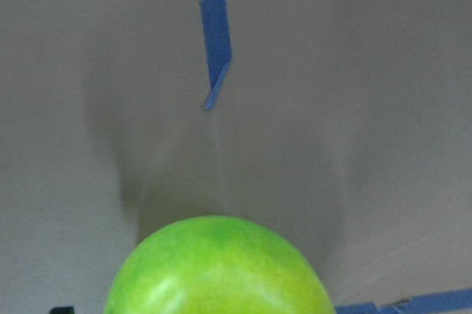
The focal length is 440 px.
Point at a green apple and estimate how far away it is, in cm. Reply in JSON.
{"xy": [215, 302], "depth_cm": 14.1}
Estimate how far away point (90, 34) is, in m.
0.172
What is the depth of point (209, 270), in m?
0.145
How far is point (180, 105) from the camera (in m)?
0.177
